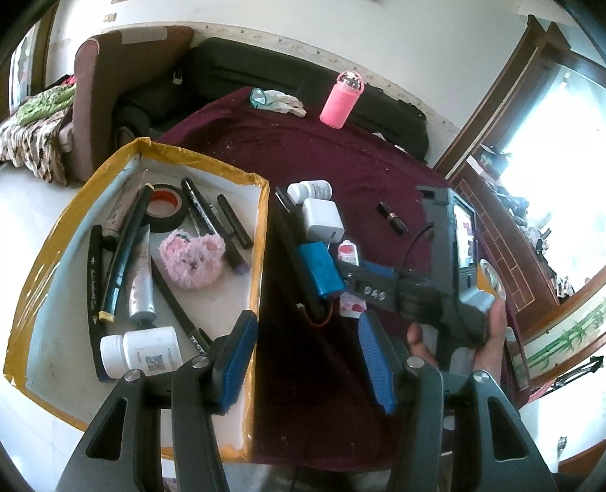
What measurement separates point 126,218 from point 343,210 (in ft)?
0.995

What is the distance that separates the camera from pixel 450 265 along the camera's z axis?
0.477 ft

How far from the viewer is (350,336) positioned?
0.229 metres

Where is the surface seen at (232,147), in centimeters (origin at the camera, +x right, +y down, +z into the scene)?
(-12.1, -17.0, 37.5)

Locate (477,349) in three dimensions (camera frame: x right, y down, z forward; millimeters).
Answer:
(125, 72, 125)

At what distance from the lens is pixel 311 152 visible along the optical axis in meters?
0.469

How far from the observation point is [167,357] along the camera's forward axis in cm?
12.1

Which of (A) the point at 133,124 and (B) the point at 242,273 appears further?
(A) the point at 133,124

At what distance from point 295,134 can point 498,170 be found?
1.364m

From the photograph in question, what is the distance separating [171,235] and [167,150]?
131mm

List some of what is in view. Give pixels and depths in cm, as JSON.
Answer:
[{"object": "black tape roll", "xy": [165, 207], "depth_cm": 22.1}, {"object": "pink plush bear", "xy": [192, 259], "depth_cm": 18.0}, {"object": "white pill bottle", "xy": [143, 353], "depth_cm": 11.3}, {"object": "white glove", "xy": [285, 102], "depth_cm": 59.1}, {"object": "yellow-taped box", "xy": [262, 226], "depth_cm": 23.0}, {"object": "pink bottle", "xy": [340, 98], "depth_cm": 58.2}]

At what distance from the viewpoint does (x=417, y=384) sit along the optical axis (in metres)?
0.062

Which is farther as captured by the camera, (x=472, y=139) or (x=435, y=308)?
(x=472, y=139)

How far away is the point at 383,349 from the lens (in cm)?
8.4

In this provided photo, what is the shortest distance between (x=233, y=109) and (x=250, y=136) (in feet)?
0.415

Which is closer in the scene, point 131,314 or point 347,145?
point 131,314

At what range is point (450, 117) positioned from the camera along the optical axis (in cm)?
149.8

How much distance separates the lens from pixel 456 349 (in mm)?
135
